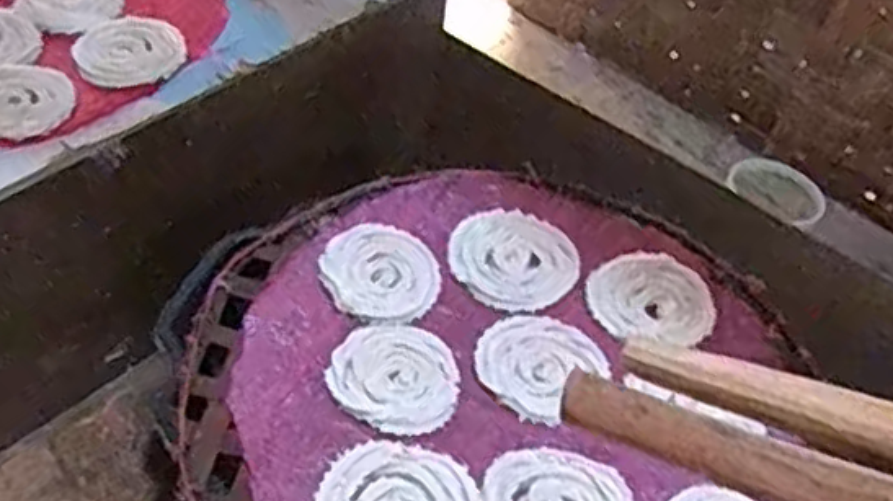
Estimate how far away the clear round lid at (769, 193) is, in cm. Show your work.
Edge pixels: (733, 164), (823, 217)
Physical size ≈ 9.7 cm
Apparent size = √((823 − 733)² + (217 − 164)²) = 104 px
Focal length ≈ 930 px
Depth = focal length × physical size ÷ apparent size = 930 × 9.7 ÷ 104 = 86.7 cm
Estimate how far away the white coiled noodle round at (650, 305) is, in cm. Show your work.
Edge pixels: (585, 298), (713, 298)
Physical size ≈ 8.3 cm
Apparent size = 713 − 585 = 128 px
Depth = focal length × physical size ÷ apparent size = 930 × 8.3 ÷ 128 = 60.3 cm
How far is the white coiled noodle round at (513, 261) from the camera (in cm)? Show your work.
Edge pixels: (447, 261), (580, 261)
Physical size ≈ 8.9 cm
Apparent size = 580 − 447 = 133 px
Depth = focal length × physical size ÷ apparent size = 930 × 8.9 ÷ 133 = 62.2 cm
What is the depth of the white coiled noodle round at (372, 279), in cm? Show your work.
Edge pixels: (318, 273), (440, 273)
Physical size ≈ 7.8 cm
Apparent size = 440 − 318 = 122 px
Depth = focal length × physical size ÷ apparent size = 930 × 7.8 ÷ 122 = 59.5 cm
